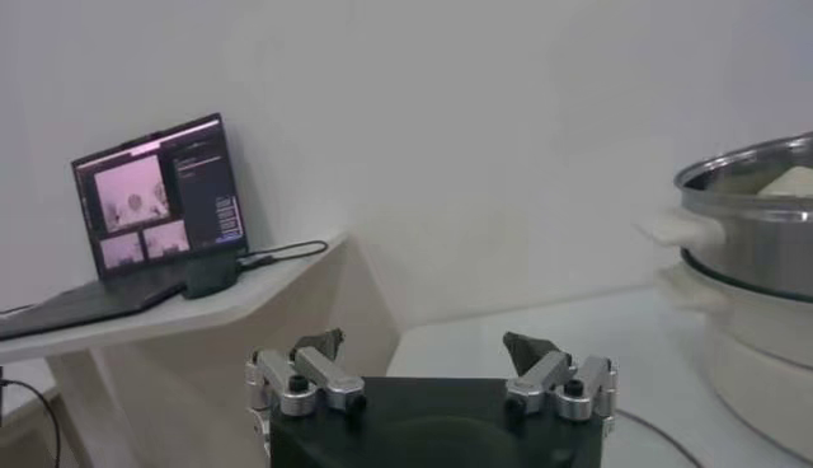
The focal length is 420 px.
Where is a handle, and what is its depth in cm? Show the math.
Position in the image: (690, 294)
Edges: (660, 270), (720, 315)
Apparent size = √((720 − 660)² + (315 − 270)²) = 75 px
Real size ≈ 7.0 cm
Distance = focal length × real size ÷ apparent size = 420 × 7.0 ÷ 75 = 39.2 cm
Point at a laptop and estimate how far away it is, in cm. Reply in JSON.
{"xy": [156, 188], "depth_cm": 77.6}
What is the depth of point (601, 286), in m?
0.695
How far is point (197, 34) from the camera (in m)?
0.734
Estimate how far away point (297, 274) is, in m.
0.556
